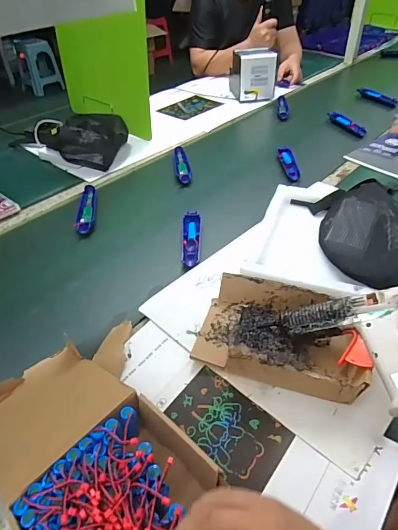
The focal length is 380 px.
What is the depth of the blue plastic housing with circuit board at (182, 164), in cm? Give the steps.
Endpoints: (176, 147), (186, 186)
Actual span ≈ 10.4 cm
Apparent span = sqrt((186 - 176)^2 + (186 - 147)^2) = 40 px
Depth = focal length * actual span / apparent span = 380 * 10.4 / 40 = 98.8 cm
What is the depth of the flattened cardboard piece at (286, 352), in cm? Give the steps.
Endpoints: (200, 328), (372, 377)
Actual span ≈ 25.1 cm
Apparent span = sqrt((372 - 200)^2 + (377 - 328)^2) = 179 px
Depth = focal length * actual span / apparent span = 380 * 25.1 / 179 = 53.3 cm
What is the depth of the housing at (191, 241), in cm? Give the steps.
Endpoints: (191, 212), (190, 269)
Actual span ≈ 11.2 cm
Apparent span = sqrt((191 - 190)^2 + (269 - 212)^2) = 57 px
Depth = focal length * actual span / apparent span = 380 * 11.2 / 57 = 74.7 cm
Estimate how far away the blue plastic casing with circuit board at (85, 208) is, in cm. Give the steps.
Endpoints: (90, 185), (82, 237)
Actual span ≈ 11.7 cm
Apparent span = sqrt((90 - 82)^2 + (237 - 185)^2) = 53 px
Depth = focal length * actual span / apparent span = 380 * 11.7 / 53 = 83.9 cm
